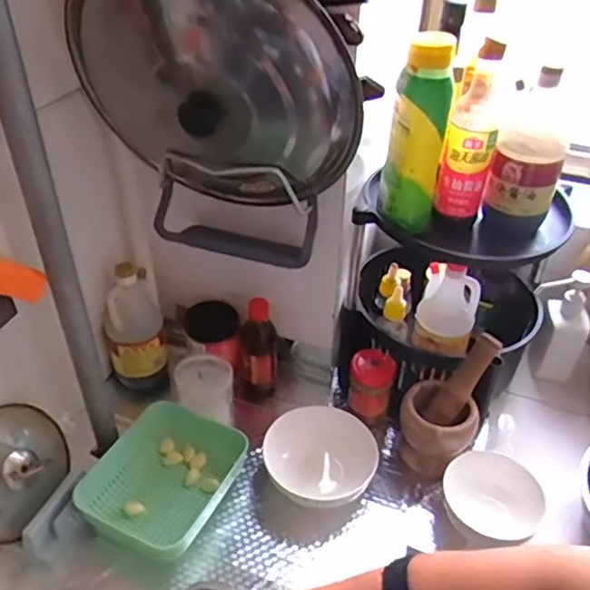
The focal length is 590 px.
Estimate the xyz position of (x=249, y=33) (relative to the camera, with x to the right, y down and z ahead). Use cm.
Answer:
(-5.0, -28.5, 64.7)

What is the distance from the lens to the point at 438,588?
0.39 meters

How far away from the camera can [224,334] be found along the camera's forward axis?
115.7cm

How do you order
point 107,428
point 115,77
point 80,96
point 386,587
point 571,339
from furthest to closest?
point 571,339 → point 107,428 → point 80,96 → point 115,77 → point 386,587

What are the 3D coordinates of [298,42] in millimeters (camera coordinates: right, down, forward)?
(3, -250, 587)

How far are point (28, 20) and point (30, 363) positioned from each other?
462 millimetres

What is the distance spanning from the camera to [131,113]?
0.69 metres

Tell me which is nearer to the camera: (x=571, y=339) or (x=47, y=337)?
(x=47, y=337)

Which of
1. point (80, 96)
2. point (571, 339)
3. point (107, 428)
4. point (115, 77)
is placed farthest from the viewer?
point (571, 339)

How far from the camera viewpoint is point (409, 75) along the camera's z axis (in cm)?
68.2

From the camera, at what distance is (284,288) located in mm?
900

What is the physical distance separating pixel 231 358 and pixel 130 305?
0.17m

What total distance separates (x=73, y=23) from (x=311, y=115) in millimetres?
277

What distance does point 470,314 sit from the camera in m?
0.88

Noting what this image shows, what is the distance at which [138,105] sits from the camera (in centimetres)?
67.0

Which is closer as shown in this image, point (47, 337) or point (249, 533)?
point (249, 533)

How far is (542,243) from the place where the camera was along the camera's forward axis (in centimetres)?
79.5

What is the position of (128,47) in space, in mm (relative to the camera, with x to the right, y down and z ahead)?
(-180, -268, 643)

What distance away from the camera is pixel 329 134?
0.68 metres

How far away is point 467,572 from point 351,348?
0.56m

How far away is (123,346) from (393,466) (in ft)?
1.44

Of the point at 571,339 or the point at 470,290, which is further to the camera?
the point at 571,339

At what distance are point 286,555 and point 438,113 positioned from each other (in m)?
0.58
